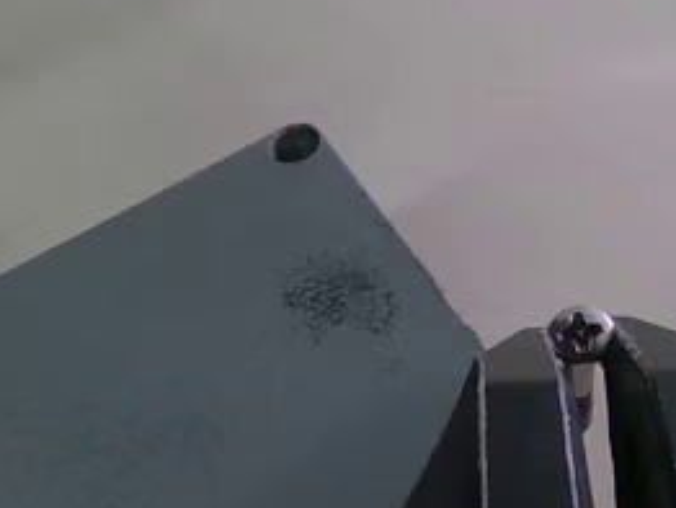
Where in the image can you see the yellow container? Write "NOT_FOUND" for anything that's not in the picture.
NOT_FOUND

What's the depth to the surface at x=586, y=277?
The depth is 189 mm.

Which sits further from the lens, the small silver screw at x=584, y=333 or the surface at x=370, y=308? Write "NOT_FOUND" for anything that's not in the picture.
I'd go with the surface at x=370, y=308.

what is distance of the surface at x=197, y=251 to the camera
Depth: 141 mm.

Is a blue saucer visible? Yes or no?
no

